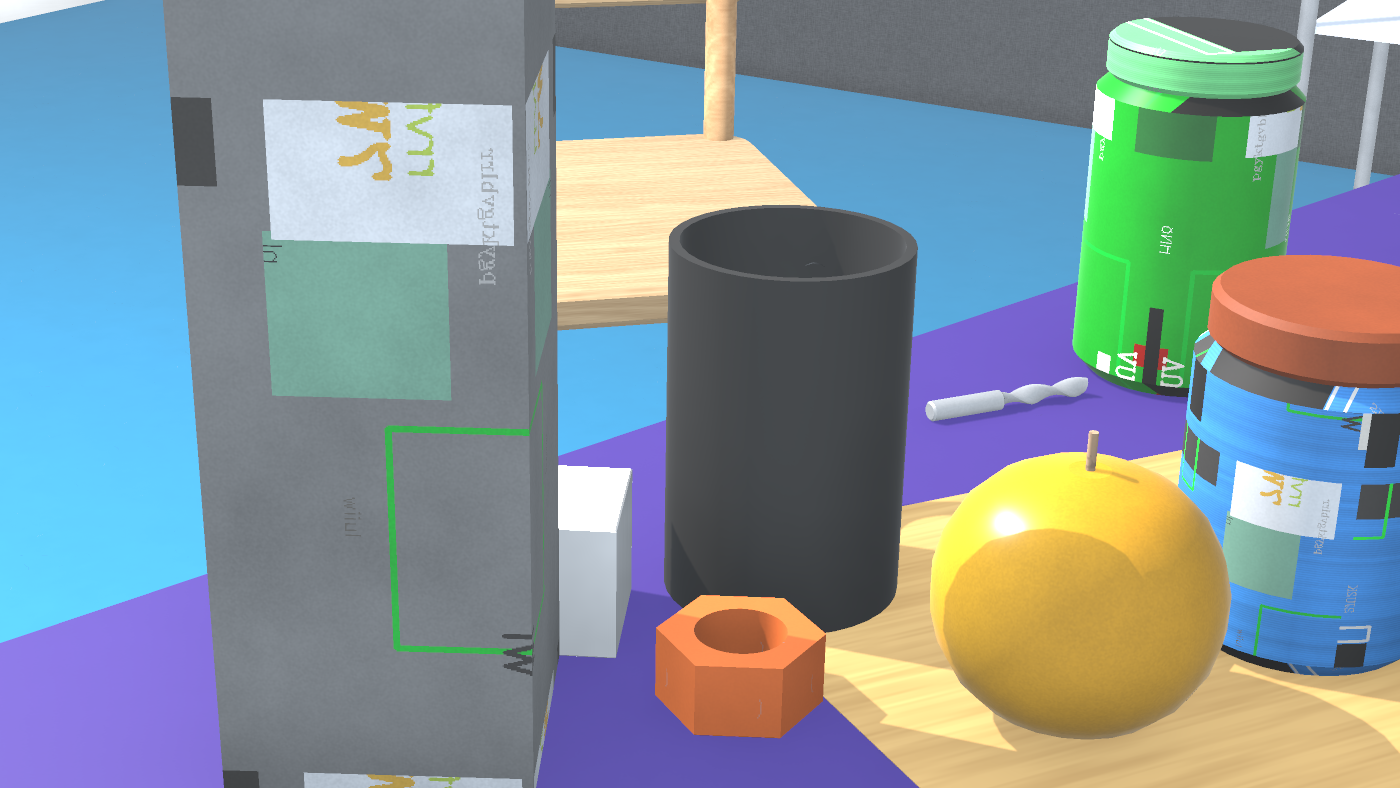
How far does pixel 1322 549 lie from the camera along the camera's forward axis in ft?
1.798

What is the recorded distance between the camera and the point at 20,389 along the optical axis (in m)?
2.532

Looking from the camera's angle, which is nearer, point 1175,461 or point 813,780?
point 813,780

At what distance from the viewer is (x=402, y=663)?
49.0 cm

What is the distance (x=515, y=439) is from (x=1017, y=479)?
0.133 meters

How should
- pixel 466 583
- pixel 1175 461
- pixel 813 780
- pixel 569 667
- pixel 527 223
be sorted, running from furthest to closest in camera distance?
pixel 1175 461 → pixel 569 667 → pixel 813 780 → pixel 466 583 → pixel 527 223

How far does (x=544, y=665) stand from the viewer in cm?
52.3

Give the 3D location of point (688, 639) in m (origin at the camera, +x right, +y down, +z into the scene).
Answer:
(-0.003, 0.063, 0.539)

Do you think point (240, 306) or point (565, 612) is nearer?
point (240, 306)

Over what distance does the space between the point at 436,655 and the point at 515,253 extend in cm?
10.2

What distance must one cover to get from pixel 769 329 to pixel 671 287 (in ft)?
0.119

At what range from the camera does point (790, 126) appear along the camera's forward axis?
3.761m

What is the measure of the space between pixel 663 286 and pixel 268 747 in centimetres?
104.8

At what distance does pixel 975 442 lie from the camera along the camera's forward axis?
0.714 m

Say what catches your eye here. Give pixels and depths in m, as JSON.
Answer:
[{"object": "mug", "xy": [788, 408], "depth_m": 0.558}]

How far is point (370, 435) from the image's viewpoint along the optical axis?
468mm

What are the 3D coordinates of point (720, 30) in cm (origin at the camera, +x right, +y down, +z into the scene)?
(1.8, -32.6, 187.0)

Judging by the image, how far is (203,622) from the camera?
0.585m
